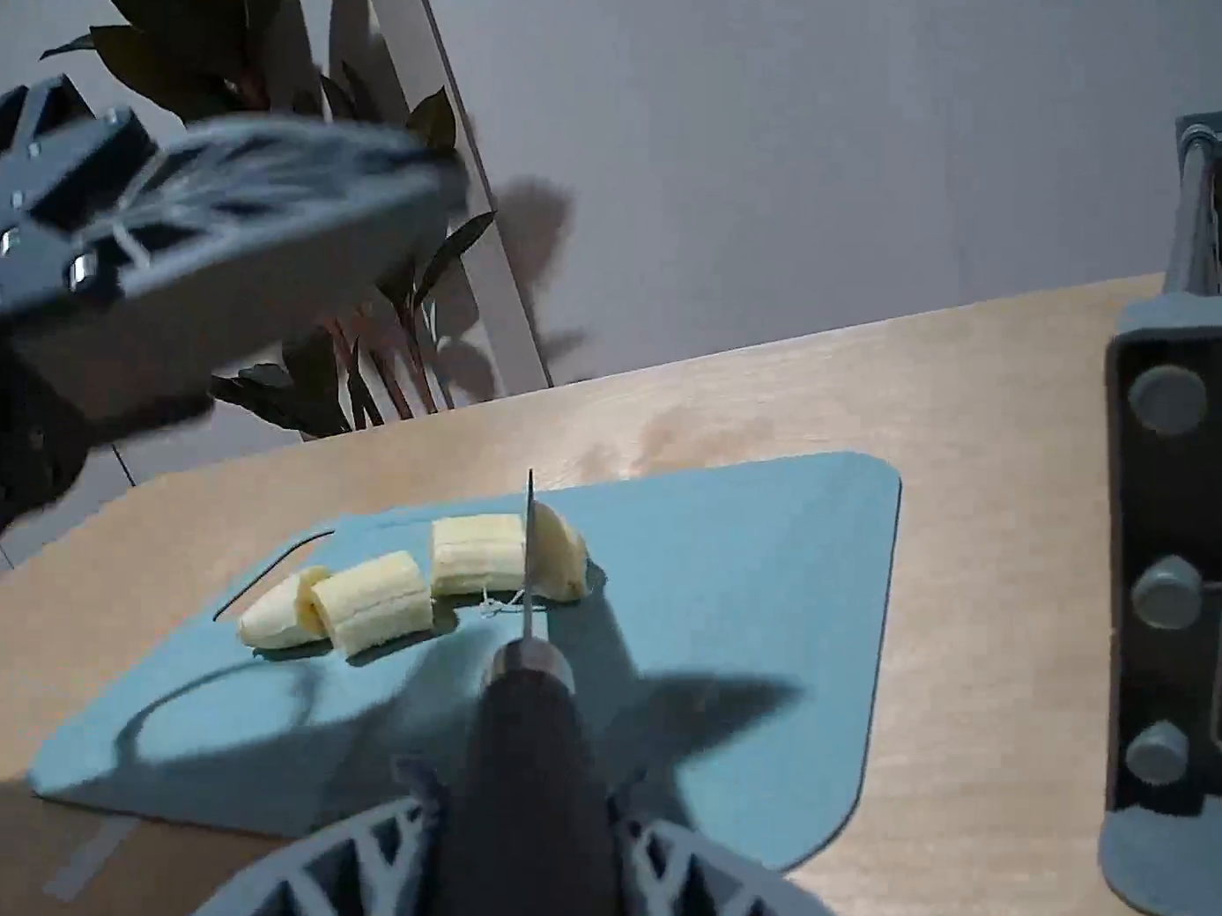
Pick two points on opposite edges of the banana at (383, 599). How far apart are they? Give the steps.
Actual size ≈ 3.5 cm
Edge pixels: (322, 620), (426, 585)
Size in the image = √((426 − 322)² + (620 − 585)²) = 110 px
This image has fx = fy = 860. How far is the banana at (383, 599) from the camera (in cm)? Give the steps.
Distance = focal length × actual size ÷ size in the image = 860 × 3.5 ÷ 110 = 27.4 cm
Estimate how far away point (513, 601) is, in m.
0.282
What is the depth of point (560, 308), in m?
1.681
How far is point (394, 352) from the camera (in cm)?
157.4
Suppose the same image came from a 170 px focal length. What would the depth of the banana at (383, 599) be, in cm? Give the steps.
Distance = focal length × actual size ÷ size in the image = 170 × 3.5 ÷ 110 = 5.4 cm
